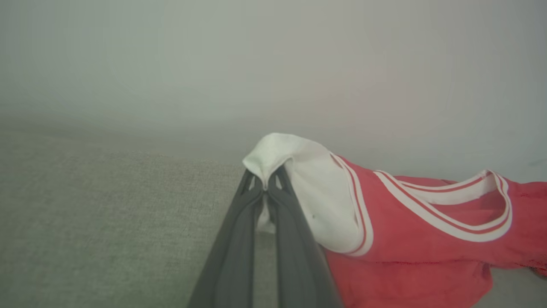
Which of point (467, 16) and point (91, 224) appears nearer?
point (91, 224)

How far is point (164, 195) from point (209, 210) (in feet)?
0.117

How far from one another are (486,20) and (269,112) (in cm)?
31.0

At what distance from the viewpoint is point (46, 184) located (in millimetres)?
134

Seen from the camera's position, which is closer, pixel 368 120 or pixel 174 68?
pixel 174 68

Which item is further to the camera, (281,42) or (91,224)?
(281,42)

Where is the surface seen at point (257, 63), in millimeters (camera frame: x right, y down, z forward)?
(-20, -114, 280)

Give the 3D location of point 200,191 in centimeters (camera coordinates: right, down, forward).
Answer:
(-5.8, 3.6, 17.0)

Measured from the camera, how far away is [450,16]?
242mm

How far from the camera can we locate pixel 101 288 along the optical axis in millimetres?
103

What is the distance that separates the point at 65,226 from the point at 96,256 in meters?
0.029

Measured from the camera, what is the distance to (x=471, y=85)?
0.993 ft

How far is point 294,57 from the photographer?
275 mm

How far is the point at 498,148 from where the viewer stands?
1.277ft

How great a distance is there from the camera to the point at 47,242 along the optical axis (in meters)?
0.110

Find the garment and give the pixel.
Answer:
[410,239]

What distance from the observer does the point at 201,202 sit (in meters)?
0.161

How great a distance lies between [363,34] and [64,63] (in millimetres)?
402
